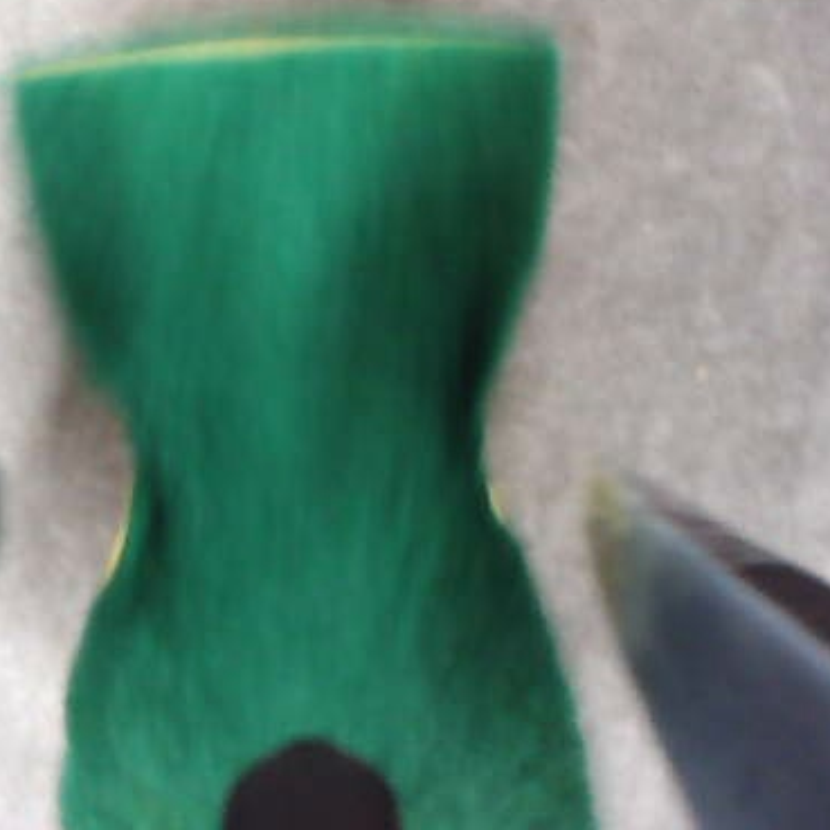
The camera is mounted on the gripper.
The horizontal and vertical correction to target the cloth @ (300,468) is 0.1 cm right and 1.0 cm up.
